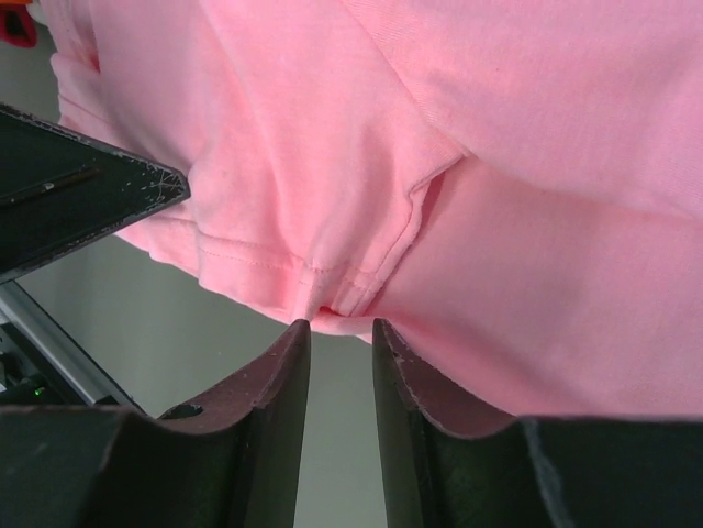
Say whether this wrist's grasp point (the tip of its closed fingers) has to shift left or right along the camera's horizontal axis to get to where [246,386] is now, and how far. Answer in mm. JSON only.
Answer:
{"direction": "left", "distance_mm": 18}

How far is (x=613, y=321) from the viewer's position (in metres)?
0.12

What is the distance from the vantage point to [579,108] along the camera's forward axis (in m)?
0.11

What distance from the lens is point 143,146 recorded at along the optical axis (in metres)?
0.20

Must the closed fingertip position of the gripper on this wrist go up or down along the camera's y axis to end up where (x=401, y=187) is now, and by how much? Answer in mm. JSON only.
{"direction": "up", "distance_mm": 45}

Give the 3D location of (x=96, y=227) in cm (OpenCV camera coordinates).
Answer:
(-9.9, -1.6, 16.5)

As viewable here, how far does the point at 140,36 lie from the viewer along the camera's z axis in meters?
0.18

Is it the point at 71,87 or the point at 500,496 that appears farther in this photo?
the point at 71,87

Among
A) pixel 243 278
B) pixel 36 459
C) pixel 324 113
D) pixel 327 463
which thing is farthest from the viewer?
pixel 327 463

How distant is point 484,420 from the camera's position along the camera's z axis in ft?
0.23

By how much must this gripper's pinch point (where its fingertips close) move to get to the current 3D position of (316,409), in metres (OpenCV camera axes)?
(-0.012, 0.044, 0.046)

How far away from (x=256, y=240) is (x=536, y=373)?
0.358ft

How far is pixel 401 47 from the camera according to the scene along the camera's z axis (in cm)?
12.0

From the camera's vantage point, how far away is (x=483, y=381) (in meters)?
0.14

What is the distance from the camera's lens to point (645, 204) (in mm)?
107

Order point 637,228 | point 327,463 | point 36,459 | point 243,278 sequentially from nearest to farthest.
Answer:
1. point 36,459
2. point 637,228
3. point 243,278
4. point 327,463

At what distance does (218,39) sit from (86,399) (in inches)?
11.96

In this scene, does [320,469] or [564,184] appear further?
[320,469]

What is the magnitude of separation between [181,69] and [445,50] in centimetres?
11.7

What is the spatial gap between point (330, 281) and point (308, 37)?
0.265ft

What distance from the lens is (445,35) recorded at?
4.54 inches

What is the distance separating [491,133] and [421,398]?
0.235ft

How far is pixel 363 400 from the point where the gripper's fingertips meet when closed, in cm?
4.6

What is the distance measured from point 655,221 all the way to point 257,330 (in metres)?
0.16

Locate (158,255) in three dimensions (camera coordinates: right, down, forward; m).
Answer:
(-0.100, -0.006, 0.221)

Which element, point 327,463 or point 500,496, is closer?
point 500,496

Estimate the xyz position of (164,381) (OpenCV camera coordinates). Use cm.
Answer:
(-11.7, 7.1, 26.7)
